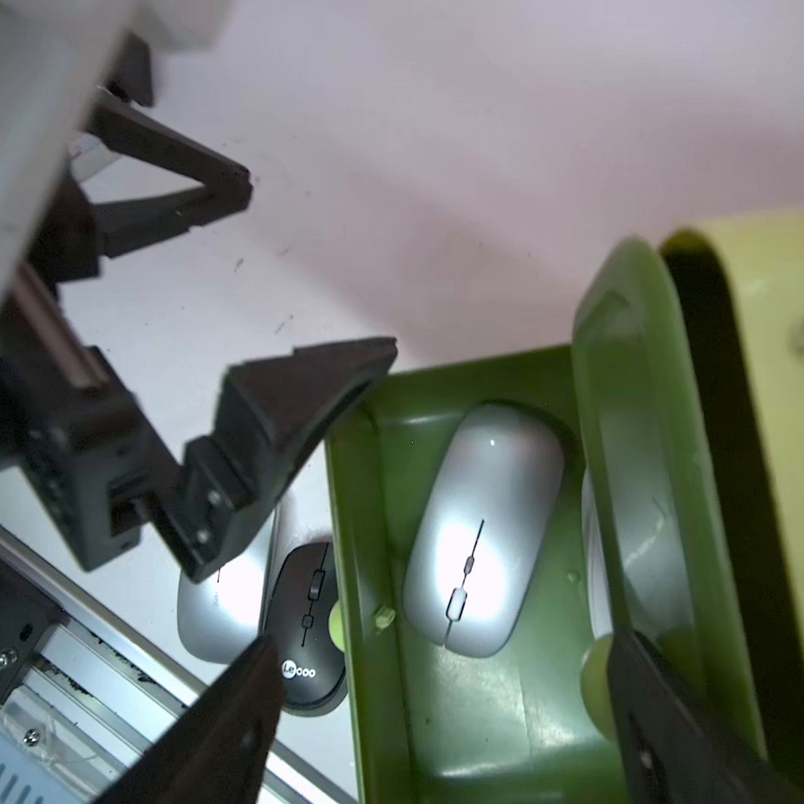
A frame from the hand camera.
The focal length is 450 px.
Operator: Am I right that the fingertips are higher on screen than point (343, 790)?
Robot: Yes
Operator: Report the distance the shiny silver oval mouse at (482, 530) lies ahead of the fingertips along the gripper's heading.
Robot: Around 4.2in
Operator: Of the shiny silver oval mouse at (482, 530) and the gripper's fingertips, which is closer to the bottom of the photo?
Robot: The gripper's fingertips
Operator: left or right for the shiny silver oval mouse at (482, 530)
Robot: Right
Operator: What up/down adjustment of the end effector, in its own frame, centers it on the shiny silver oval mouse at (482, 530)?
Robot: Down by 2.4in
